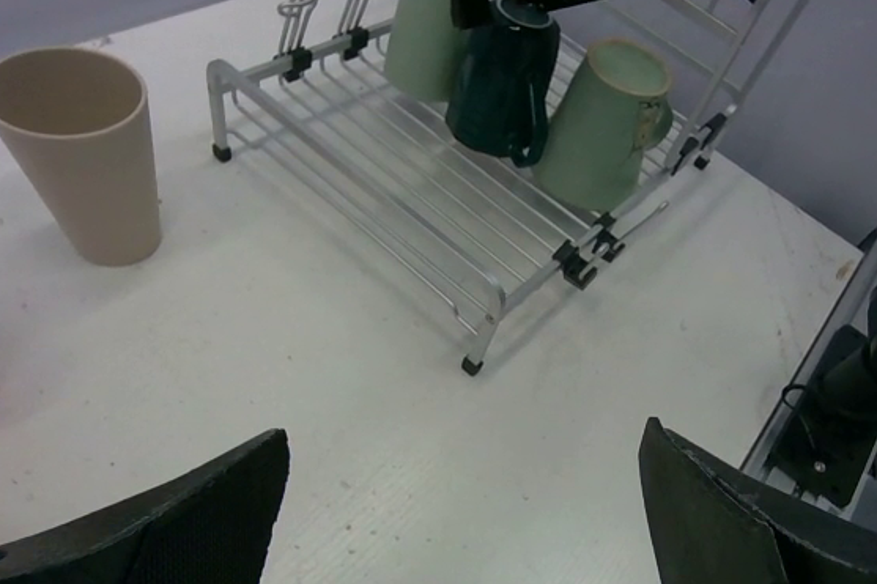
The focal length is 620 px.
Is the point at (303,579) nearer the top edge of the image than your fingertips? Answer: No
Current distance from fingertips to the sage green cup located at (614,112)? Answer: 41.3 cm
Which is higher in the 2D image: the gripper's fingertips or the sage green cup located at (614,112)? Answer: The sage green cup located at (614,112)
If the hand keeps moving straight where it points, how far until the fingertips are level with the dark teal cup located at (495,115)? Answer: 42.5 cm
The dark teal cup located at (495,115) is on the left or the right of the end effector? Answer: Right
